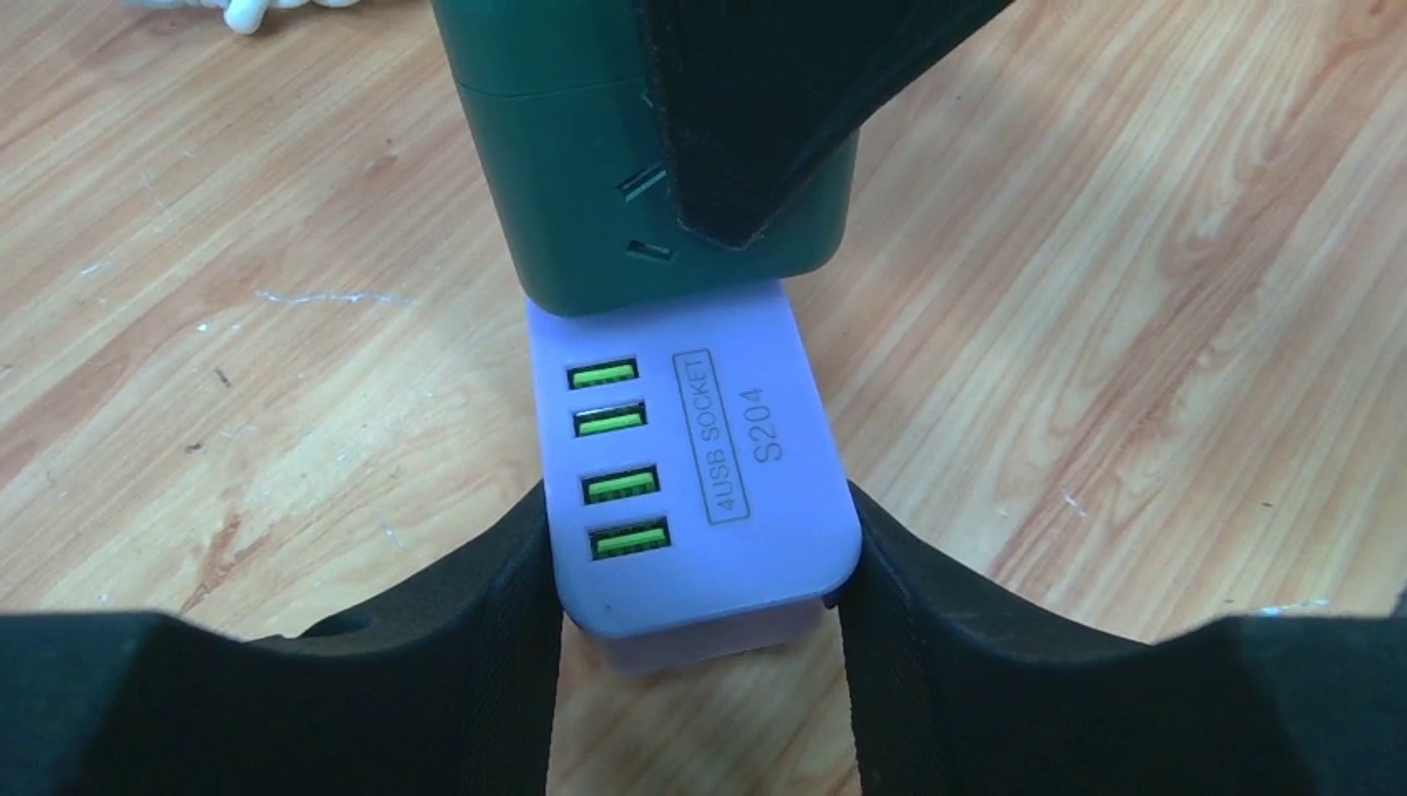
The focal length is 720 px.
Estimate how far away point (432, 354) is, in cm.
17.9
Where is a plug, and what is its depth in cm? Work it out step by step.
Pixel: (701, 506)
Edges: (544, 490), (839, 459)
Apparent size = sqrt((839 - 544)**2 + (490 - 459)**2) = 297 px
Real size ~ 4.8 cm
Distance from the camera = focal length * real size / apparent size = 720 * 4.8 / 297 = 11.6 cm
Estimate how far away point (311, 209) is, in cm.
19.7
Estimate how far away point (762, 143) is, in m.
0.091
